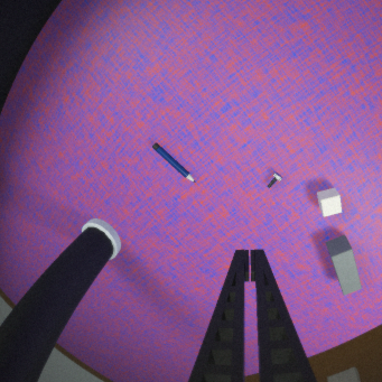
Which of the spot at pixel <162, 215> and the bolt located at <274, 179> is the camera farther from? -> The spot at pixel <162, 215> is farther.
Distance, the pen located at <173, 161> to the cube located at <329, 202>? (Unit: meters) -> It comes to 0.241 m.
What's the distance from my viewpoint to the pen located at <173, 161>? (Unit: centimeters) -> Around 36.5 cm.
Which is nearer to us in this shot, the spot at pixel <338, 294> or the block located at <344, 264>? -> The block located at <344, 264> is nearer.
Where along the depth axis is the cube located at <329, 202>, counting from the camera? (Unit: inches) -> Approximately 12.0 in.
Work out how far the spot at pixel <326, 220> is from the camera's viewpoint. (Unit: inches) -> Estimated at 13.7 in.
